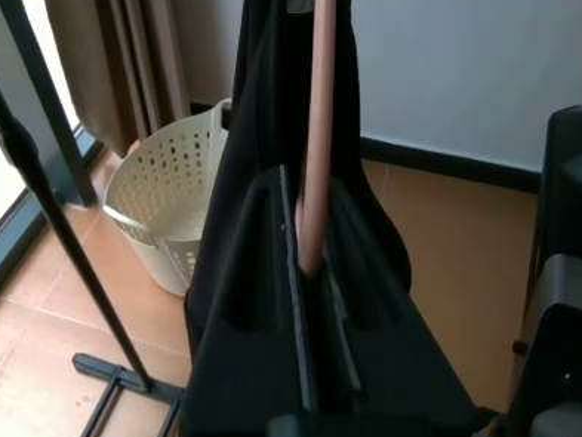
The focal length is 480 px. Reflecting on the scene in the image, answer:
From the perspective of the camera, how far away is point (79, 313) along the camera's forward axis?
1.253 m

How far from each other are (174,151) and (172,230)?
231 mm

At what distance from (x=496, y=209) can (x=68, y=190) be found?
1313 millimetres

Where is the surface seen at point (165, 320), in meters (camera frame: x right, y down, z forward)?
(-0.336, 0.270, 1.255)

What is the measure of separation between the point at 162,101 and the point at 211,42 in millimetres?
234

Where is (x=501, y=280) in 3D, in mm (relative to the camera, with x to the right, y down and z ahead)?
(572, 170, 1351)

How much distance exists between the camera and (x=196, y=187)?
1.360m

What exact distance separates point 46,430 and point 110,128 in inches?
32.64

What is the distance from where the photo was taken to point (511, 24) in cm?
119.6

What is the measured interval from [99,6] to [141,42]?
0.470ft

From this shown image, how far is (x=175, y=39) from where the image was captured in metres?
1.308

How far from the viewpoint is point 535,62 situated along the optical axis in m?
1.254

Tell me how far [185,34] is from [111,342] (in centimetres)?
89.9

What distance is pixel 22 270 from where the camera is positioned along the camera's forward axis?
4.352ft

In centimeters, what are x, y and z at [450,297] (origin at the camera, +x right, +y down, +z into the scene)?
(42.4, 20.9, 131.5)

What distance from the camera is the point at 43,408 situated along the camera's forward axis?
109.9 cm

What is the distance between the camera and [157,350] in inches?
47.36

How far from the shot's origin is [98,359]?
1.161 metres
